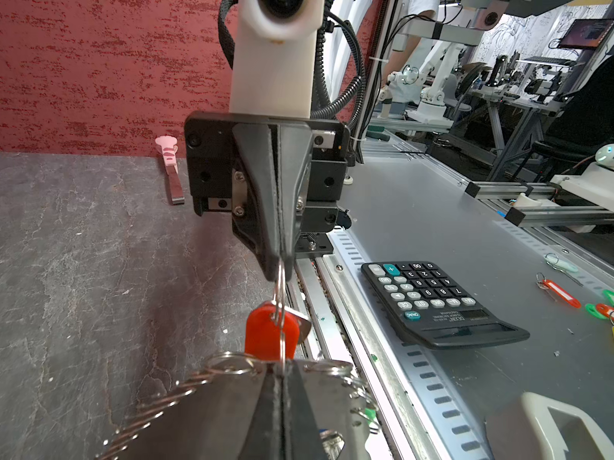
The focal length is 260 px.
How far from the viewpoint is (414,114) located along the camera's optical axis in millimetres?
1213

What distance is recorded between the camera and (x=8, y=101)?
0.472m

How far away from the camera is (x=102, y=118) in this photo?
1.771ft

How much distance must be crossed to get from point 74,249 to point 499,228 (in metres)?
0.728

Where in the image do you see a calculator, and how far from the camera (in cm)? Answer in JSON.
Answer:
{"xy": [431, 303], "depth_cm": 31.6}

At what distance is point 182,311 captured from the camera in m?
0.274

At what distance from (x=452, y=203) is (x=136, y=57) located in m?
0.741

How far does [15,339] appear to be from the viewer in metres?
0.215

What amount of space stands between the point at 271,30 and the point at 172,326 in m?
0.260

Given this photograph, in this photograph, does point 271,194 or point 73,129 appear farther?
point 73,129

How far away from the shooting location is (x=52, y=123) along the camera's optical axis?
20.32 inches

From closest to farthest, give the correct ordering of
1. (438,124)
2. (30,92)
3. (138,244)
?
(138,244), (30,92), (438,124)

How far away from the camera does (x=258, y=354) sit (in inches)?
3.73

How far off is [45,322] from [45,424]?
0.322 feet

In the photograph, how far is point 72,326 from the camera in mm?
235

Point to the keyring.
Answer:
[269,337]

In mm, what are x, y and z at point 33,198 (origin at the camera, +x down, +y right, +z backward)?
(-47, -436, -371)

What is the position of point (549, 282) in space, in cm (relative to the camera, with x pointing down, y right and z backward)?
(7.4, 36.2, -43.0)

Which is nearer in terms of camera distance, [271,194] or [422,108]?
[271,194]
